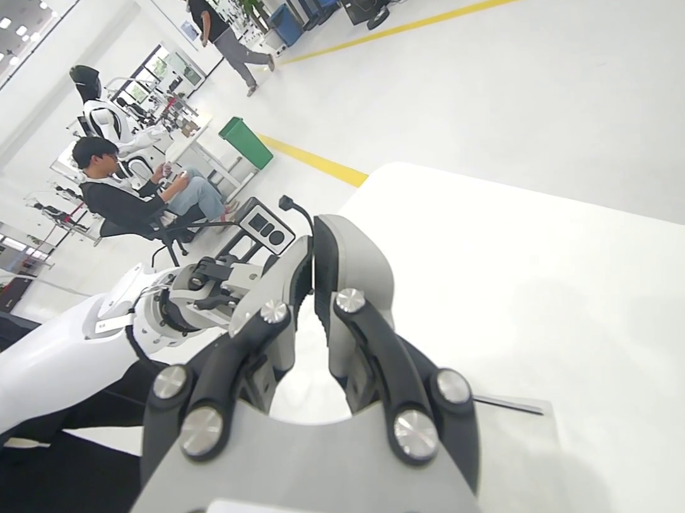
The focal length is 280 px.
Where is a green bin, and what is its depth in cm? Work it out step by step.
Pixel: (234, 133)
Endpoints: (227, 124), (268, 161)
Size in pixels = √((268 - 227)² + (161 - 124)²) = 55 px
True size ≈ 49.5 cm
Depth = focal length × true size / size in pixels = 280 × 49.5 / 55 = 252.0 cm
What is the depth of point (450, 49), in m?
1.875
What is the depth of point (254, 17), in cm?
463.9
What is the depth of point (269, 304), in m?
0.088
